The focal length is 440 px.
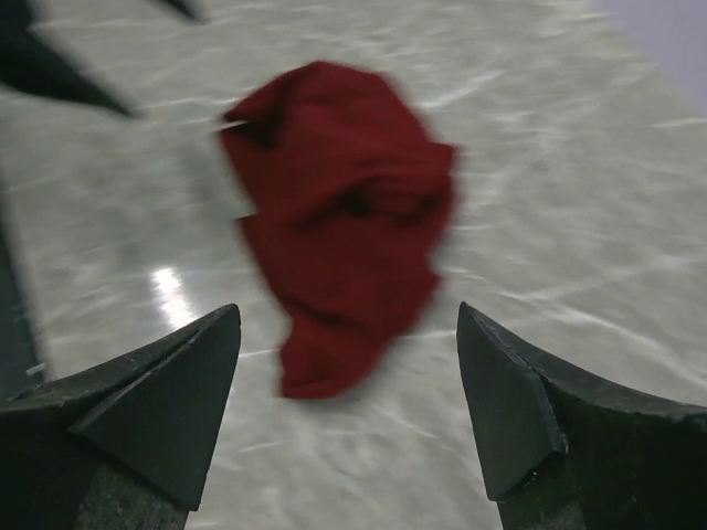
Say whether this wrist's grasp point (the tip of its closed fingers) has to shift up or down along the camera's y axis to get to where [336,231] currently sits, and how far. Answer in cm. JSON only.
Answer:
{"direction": "up", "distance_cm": 4.4}

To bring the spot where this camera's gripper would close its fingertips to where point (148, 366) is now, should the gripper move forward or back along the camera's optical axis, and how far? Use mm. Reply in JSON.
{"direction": "back", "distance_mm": 57}

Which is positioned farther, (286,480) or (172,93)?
(172,93)

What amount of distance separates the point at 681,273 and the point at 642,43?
277mm

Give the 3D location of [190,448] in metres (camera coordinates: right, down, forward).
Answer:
(-0.043, 0.047, 0.108)

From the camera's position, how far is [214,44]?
501 mm

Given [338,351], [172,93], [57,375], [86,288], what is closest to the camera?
[338,351]

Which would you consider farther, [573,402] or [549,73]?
[549,73]

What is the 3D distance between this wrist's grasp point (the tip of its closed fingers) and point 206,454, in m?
0.06

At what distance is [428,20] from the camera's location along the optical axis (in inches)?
20.28

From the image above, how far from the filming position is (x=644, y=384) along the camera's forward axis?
1.207 feet

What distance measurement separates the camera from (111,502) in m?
0.08

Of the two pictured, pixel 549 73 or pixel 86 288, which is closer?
pixel 86 288

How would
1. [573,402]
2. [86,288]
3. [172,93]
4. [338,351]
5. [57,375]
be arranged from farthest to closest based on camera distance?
[172,93], [86,288], [57,375], [338,351], [573,402]

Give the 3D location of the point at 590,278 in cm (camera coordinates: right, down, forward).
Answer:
(21.2, 1.5, 40.1)

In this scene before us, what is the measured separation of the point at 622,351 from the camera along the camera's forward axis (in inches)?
14.87

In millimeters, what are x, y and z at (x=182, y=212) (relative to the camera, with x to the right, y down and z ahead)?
(-176, -49, 424)

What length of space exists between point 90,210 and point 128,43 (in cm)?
21.8

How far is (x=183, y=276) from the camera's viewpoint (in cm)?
40.1

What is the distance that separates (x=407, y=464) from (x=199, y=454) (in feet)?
0.88

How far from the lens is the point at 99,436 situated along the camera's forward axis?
7.2cm

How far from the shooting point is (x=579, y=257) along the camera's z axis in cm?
40.8

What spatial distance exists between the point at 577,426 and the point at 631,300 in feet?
1.28

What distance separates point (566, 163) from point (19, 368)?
1.793 ft

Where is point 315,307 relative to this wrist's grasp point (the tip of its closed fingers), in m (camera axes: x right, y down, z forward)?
(-0.032, 0.017, 0.194)

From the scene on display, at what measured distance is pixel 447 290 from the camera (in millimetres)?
396
